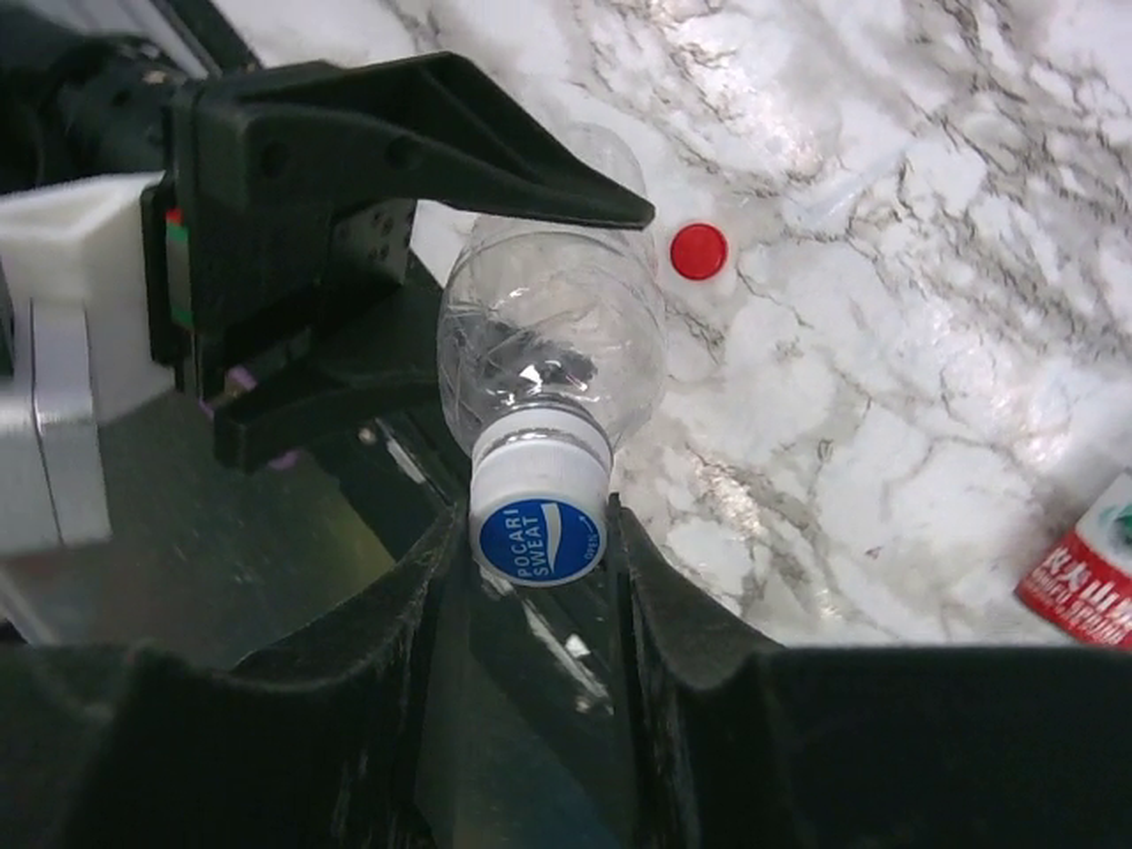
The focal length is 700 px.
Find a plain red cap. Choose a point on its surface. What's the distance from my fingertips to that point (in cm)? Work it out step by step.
Where the fingertips would meet: pixel (542, 520), depth ≈ 14.9 cm
Plain red cap: pixel (699, 252), depth ≈ 38.8 cm
Ahead = object depth − fingertip depth = 38.8 − 14.9 = 23.9 cm
Right of the fingertips ≈ 7.8 cm
Down from the fingertips ≈ -11.8 cm
Distance = √(ahead² + right² + down²) = √(23.9² + 7.8² + (-11.8)²) = 27.8 cm
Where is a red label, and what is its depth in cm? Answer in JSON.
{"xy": [1083, 563], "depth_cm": 33.7}
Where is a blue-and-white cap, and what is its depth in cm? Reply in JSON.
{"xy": [538, 522], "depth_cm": 13.6}
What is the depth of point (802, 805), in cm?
3.0
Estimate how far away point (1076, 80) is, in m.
0.33
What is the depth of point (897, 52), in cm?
35.0
